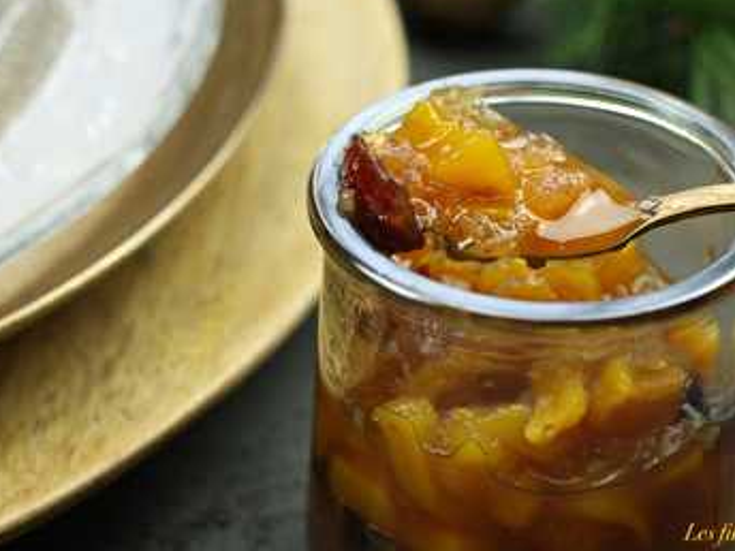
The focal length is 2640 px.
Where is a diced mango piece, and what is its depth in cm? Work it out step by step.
Pixel: (409, 447)
Endpoints: (398, 400), (424, 507)
Span in the image = sqrt((424 - 398)^2 + (507 - 400)^2) = 110 px
Real span: about 1.7 cm
Distance from the camera = focal length * real span / span in the image = 2640 * 1.7 / 110 = 40.8 cm
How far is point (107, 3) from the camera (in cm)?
58.5
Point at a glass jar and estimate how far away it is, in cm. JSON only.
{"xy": [541, 370], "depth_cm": 40.8}
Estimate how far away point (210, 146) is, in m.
0.528
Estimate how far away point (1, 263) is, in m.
0.480
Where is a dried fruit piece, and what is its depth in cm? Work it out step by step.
Pixel: (377, 201)
Endpoints: (347, 150), (404, 248)
Span in the image = sqrt((404 - 347)^2 + (248 - 150)^2) = 113 px
Real span: about 1.8 cm
Distance from the camera = focal length * real span / span in the image = 2640 * 1.8 / 113 = 42.1 cm
